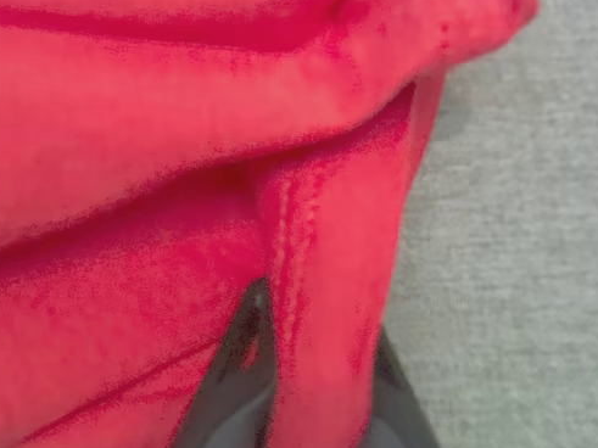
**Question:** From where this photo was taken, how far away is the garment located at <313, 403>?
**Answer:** Approx. 7.7 cm.

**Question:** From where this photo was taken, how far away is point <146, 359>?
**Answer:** Approx. 9.2 cm.

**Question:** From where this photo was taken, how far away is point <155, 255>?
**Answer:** Approx. 9.7 cm.

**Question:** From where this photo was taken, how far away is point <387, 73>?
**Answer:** Approx. 9.1 cm.

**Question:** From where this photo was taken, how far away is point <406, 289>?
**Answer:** Approx. 9.7 cm.

